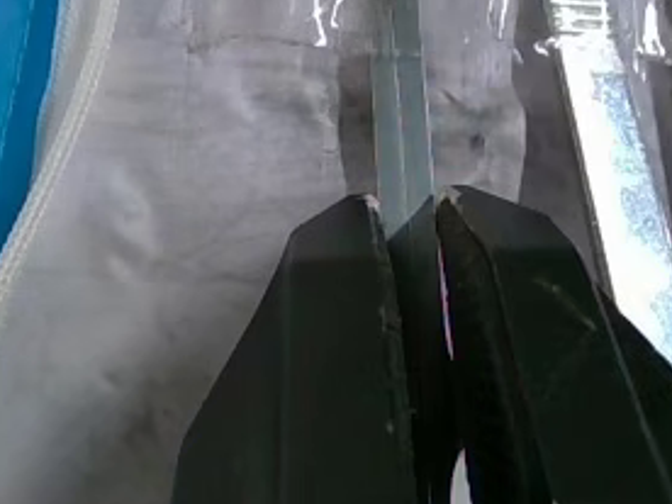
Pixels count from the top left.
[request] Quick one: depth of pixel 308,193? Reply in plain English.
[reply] About 118 millimeters.
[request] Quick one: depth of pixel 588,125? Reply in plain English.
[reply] About 124 millimeters.
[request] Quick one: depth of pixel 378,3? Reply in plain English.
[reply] About 125 millimeters.
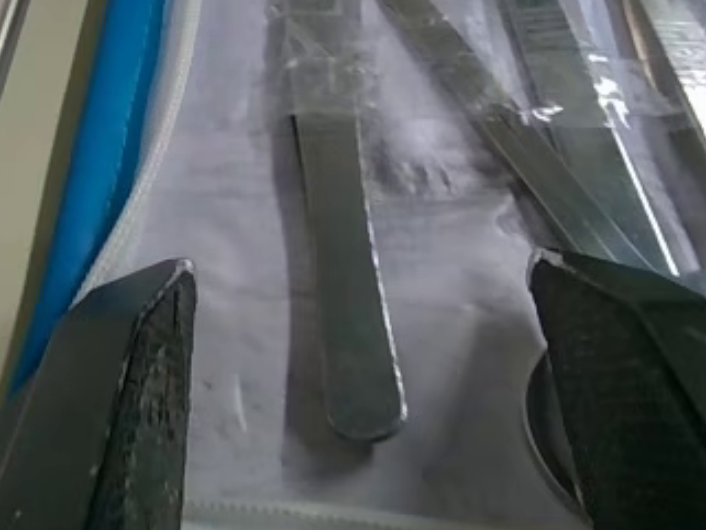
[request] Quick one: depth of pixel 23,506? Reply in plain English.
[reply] About 59 millimeters.
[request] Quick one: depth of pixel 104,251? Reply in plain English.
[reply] About 113 millimeters.
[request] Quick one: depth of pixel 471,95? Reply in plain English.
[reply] About 138 millimeters.
